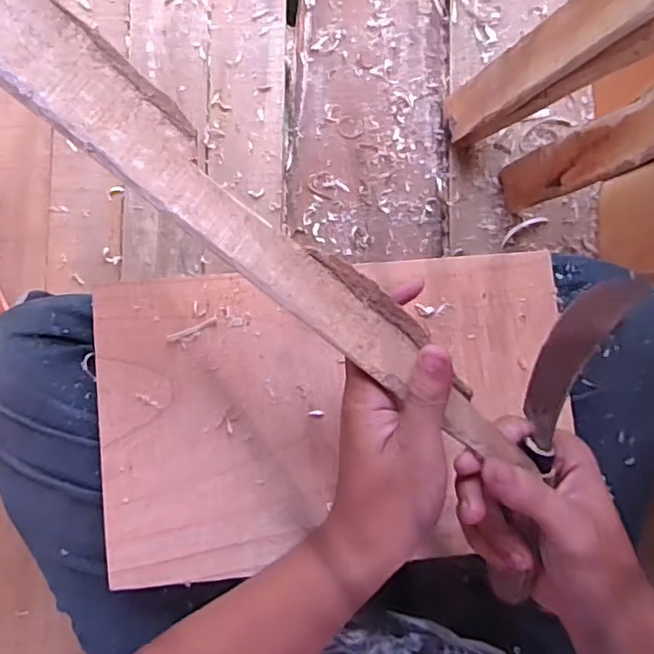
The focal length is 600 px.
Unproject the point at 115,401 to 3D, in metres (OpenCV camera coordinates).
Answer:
(-0.147, 0.051, 0.412)

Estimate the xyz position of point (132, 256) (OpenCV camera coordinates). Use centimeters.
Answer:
(-21.6, -7.8, 64.7)

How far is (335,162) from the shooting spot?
0.661 m

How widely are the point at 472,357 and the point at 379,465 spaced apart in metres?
0.156

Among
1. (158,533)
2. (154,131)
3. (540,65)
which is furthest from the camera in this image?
(540,65)

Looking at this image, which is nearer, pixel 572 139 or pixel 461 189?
pixel 572 139

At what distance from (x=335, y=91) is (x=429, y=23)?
0.132m

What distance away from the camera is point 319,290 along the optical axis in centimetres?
30.9

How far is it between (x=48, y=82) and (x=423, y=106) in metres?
0.472

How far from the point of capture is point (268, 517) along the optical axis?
422 millimetres

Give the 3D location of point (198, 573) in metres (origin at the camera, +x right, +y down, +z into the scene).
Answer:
(-0.088, 0.165, 0.419)

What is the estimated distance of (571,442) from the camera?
1.164ft

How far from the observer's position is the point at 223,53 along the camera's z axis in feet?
2.127

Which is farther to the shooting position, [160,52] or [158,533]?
[160,52]

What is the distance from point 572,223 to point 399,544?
474 mm

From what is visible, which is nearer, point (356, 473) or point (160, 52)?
point (356, 473)

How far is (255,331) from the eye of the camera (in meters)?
0.425

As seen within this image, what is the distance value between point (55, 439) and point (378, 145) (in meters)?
0.446

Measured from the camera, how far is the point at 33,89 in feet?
0.923

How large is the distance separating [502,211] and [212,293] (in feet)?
1.241

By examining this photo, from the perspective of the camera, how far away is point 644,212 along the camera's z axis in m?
0.584

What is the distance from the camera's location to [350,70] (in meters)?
0.661

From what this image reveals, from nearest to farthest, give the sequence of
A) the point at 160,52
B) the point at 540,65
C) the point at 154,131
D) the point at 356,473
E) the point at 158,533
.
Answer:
1. the point at 154,131
2. the point at 356,473
3. the point at 158,533
4. the point at 540,65
5. the point at 160,52
